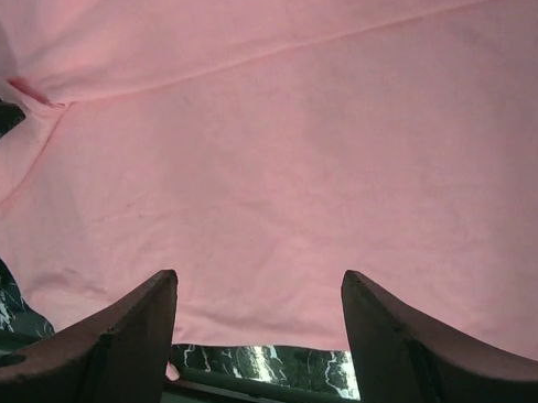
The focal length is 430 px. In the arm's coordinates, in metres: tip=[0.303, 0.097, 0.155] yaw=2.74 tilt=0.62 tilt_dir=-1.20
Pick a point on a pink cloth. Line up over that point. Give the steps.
Pink cloth: at (265, 123)
Going straight down, the gripper lands at: (365, 163)
Error right in the image ≈ -0.068 m
Error up in the image ≈ 0.019 m
Image right, in the arm's axes = (cos(yaw), sin(yaw)) = (cos(2.74), sin(2.74)) = (-0.920, 0.391)
Image up, in the arm's axes = (-sin(yaw), cos(yaw)) = (-0.391, -0.920)
Move = error right × image right + error up × image up = -0.068 × (-0.920, 0.391) + 0.019 × (-0.391, -0.920) = (0.055, -0.044) m
New position = tip + move = (0.303, 0.097) + (0.055, -0.044) = (0.358, 0.053) m
Distance to move = √(0.055² + (-0.044)²) = 0.070 m
Already lined up (within 0.02 m)? 0.070 ≥ 0.02, so no
